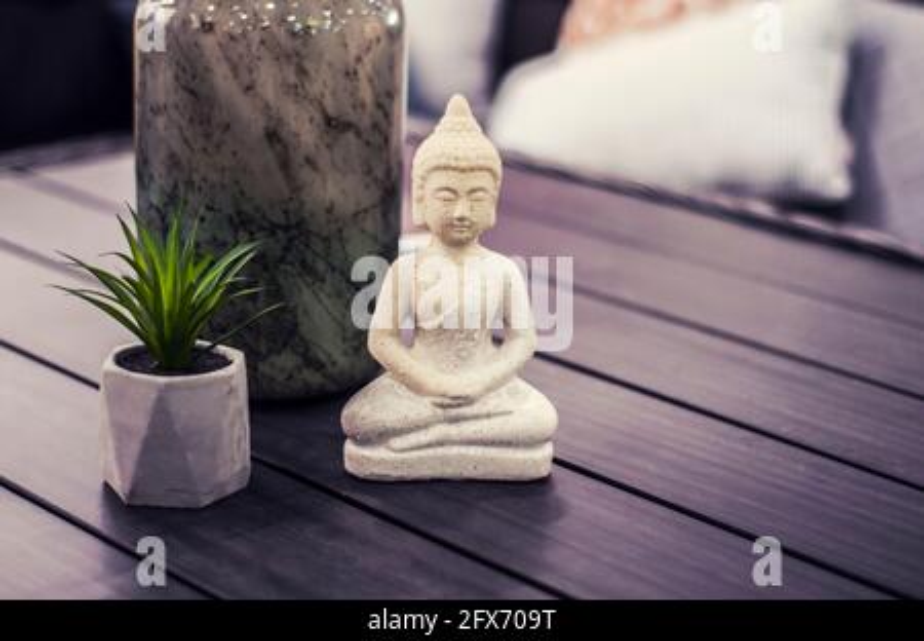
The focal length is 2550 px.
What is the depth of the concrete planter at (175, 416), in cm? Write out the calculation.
Edges: (139, 344), (139, 506)
Actual size ~ 6.8 cm
Apparent size = 506 - 344 = 162 px
Depth = focal length * actual size / apparent size = 2550 * 6.8 / 162 = 107.0 cm
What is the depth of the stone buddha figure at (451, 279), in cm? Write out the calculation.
Edges: (456, 93), (456, 480)
Actual size ~ 16.7 cm
Apparent size = 480 - 93 = 387 px
Depth = focal length * actual size / apparent size = 2550 * 16.7 / 387 = 110.0 cm
